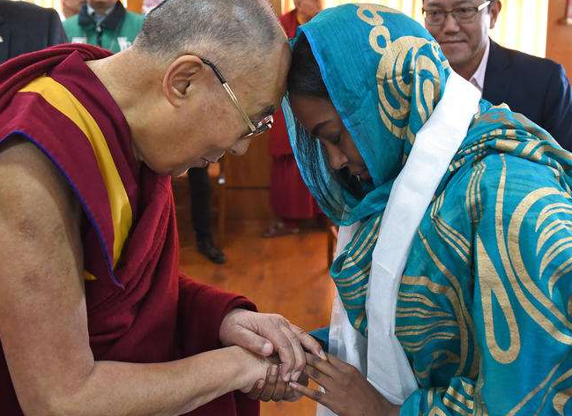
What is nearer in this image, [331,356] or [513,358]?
[513,358]

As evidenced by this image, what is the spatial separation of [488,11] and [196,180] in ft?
8.33

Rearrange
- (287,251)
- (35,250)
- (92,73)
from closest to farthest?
(35,250) → (92,73) → (287,251)

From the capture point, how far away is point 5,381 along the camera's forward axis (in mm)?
960

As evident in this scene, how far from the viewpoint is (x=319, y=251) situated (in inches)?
186

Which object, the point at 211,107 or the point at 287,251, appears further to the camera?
the point at 287,251

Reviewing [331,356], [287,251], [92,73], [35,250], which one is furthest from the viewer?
[287,251]

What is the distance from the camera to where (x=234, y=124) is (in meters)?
1.05

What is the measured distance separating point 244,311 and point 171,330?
0.53 ft

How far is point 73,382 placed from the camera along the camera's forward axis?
0.89 m

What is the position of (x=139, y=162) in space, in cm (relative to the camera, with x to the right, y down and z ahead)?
(-25, -8, 110)

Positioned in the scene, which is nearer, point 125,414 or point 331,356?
point 125,414

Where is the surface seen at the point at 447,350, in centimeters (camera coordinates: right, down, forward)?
(28, 25, 114)

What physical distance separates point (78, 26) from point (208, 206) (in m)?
1.50

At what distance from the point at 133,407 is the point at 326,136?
1.92ft

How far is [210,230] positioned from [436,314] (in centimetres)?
367

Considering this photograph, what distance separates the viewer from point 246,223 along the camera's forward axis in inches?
215

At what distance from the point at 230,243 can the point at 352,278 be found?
12.3ft

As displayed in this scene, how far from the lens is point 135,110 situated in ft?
3.36

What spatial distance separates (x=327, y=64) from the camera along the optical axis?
112cm

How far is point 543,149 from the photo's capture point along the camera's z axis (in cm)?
105

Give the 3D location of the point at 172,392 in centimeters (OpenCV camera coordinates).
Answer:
(-18, 28, 100)

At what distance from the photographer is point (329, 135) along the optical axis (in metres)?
1.22
